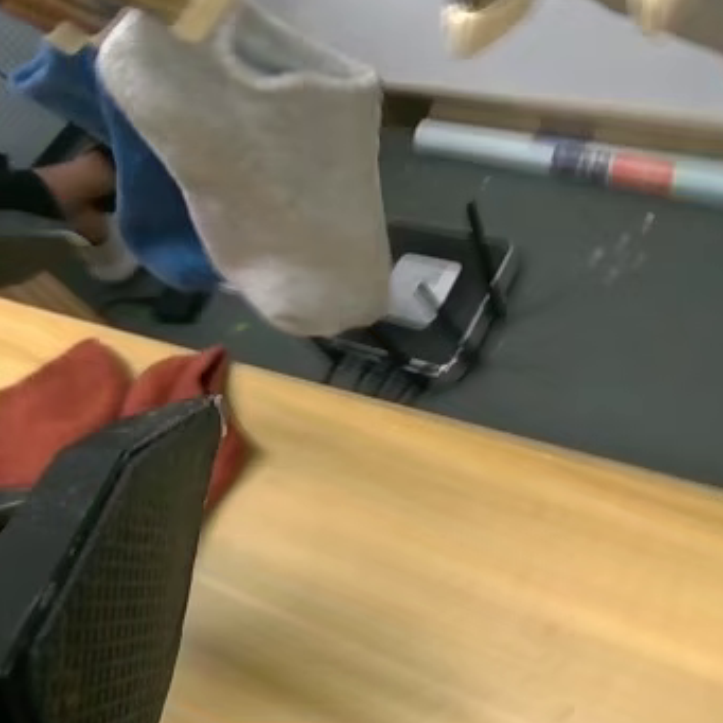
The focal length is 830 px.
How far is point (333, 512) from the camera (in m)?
0.35
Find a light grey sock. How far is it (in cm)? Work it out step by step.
Pixel: (261, 119)
Edge pixels: (189, 204), (378, 89)
Span in the image = √((378 − 189)² + (204 − 89)²) = 221 px
Physical span ≈ 8.0 cm
Distance = focal length × physical span / span in the image = 830 × 8.0 / 221 = 30.0 cm
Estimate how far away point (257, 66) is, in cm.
27.3
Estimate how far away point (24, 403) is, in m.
0.44
